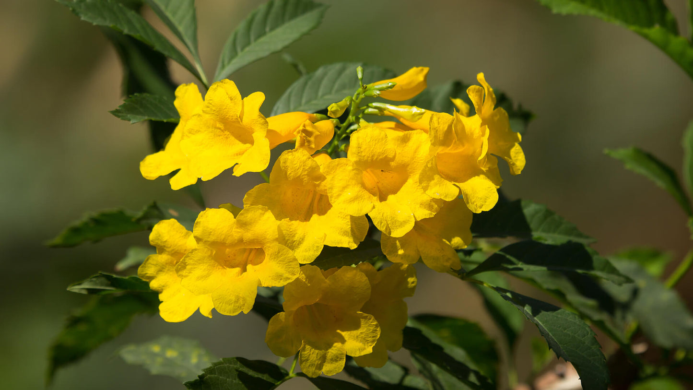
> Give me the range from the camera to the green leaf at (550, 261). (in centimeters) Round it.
23 cm.
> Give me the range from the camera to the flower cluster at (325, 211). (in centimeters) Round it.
20 cm.
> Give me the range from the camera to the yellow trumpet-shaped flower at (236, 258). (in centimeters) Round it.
20 cm.
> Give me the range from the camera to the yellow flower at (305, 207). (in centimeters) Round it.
20 cm.
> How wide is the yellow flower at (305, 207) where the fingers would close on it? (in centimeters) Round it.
4 cm.
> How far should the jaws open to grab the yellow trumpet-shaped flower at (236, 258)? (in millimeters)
35 mm.
